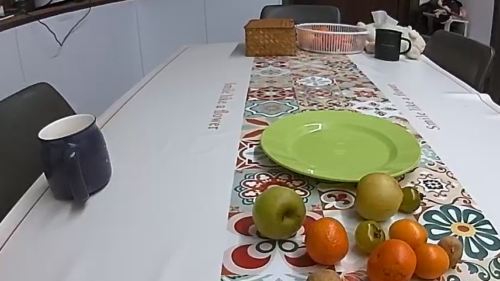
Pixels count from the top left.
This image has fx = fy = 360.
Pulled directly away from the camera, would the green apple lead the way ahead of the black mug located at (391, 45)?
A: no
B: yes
A
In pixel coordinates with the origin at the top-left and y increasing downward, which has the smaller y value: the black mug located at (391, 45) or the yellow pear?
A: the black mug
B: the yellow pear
A
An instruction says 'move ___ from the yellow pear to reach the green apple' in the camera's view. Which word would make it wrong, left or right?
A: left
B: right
B
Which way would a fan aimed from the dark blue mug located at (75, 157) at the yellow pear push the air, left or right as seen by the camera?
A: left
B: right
B
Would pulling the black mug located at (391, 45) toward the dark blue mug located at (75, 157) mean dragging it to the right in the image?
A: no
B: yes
A
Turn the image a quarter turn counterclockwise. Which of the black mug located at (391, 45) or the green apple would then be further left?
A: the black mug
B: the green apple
A
